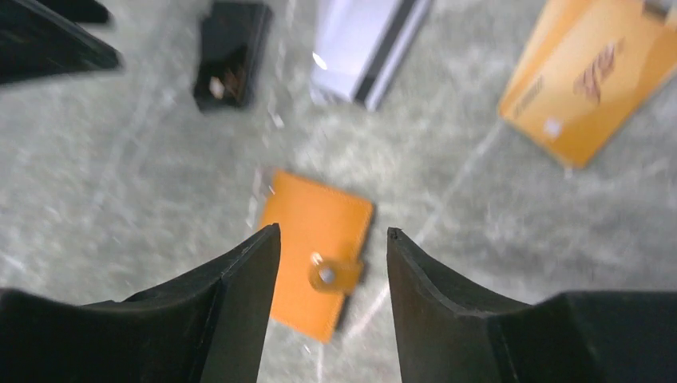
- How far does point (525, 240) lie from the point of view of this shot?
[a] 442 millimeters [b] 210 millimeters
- [b] 210 millimeters
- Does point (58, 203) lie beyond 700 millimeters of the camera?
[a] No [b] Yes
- [a] No
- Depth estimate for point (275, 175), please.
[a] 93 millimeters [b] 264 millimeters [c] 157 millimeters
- [b] 264 millimeters
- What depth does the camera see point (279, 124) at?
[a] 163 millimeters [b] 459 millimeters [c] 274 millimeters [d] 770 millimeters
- [c] 274 millimeters
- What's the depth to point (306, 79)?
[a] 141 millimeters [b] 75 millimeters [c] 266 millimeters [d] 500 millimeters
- [c] 266 millimeters
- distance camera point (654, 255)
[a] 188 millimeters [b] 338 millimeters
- [a] 188 millimeters
